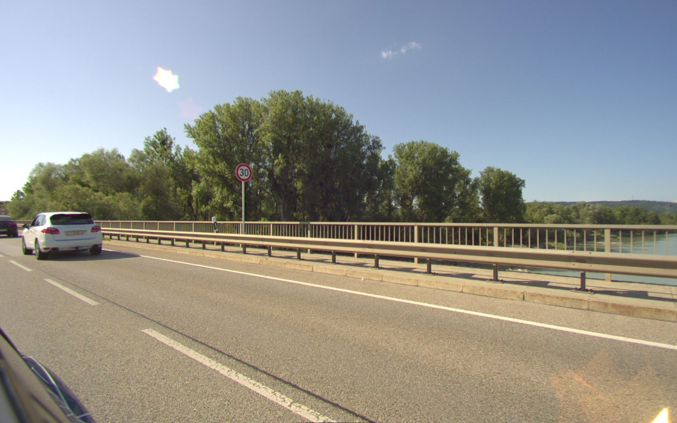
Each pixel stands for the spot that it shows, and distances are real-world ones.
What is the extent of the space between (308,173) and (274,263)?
5885 centimetres

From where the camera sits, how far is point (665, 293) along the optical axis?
5296mm

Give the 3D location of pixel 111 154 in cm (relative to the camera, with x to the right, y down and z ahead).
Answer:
(-3767, -930, 5993)

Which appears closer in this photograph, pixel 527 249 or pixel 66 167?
pixel 527 249

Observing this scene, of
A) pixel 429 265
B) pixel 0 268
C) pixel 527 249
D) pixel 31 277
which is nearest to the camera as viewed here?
pixel 527 249

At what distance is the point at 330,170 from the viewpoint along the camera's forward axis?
76.1 m

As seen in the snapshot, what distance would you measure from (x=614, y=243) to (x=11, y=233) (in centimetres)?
3618

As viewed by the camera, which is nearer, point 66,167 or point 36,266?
point 36,266

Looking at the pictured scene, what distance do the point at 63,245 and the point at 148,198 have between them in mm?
56791

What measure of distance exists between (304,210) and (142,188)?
3021 cm

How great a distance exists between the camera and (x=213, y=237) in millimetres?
12447

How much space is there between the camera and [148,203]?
62.3 metres

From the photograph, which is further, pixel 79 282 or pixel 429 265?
pixel 79 282

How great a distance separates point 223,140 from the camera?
7295 centimetres

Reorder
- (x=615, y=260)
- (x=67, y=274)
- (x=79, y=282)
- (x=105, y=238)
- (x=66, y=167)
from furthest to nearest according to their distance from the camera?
(x=66, y=167)
(x=105, y=238)
(x=67, y=274)
(x=79, y=282)
(x=615, y=260)

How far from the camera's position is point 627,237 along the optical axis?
6199 millimetres

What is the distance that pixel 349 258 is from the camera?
394 inches

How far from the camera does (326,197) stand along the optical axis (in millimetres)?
77981

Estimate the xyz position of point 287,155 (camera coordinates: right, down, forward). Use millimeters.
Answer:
(-9419, -11009, 72261)

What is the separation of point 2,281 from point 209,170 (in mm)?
70850

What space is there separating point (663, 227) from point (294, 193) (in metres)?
68.8

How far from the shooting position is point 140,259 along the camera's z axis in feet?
41.2

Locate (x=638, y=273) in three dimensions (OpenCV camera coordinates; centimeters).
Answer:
(425, 85, 490)
